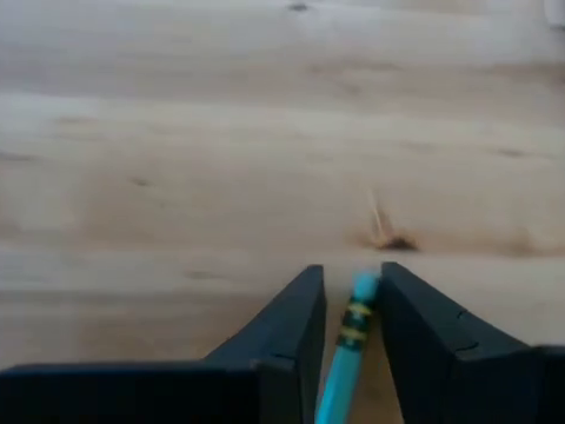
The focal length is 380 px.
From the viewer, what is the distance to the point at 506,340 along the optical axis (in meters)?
0.059

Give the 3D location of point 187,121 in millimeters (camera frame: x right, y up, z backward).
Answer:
(-28, 27, -118)

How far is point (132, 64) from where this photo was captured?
0.123 metres

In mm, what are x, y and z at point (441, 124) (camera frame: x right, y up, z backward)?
(51, 28, -118)

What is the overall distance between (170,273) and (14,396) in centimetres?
7.0

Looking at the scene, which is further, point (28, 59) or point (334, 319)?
point (28, 59)

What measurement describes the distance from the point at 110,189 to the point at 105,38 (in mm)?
51

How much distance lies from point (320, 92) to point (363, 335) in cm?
7.4

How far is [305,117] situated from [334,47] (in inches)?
1.08

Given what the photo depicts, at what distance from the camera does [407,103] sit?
0.120 m

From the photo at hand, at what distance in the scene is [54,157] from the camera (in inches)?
4.54

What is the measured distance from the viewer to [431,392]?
0.212 ft

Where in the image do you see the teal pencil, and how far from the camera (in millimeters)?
[349, 336], 99 millimeters

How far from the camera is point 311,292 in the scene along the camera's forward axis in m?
0.083

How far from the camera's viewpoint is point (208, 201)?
0.112 metres

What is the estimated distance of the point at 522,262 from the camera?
0.350ft
